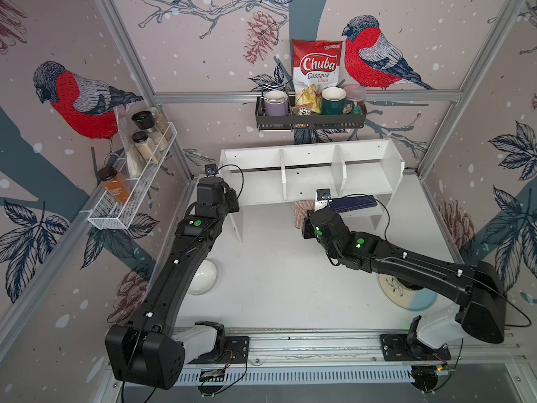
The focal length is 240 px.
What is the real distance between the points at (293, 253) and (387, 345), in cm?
42.3
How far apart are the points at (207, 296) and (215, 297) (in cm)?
4.2
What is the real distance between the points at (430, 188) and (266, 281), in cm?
91.8
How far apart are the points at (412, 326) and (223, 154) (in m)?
0.767
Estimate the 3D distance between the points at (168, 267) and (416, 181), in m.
1.148
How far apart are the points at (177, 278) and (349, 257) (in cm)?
35.5
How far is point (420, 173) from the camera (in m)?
1.252
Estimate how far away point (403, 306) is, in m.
0.818
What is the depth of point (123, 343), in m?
0.376
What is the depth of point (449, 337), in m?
0.547
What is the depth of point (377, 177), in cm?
87.4
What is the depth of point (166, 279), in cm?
44.7
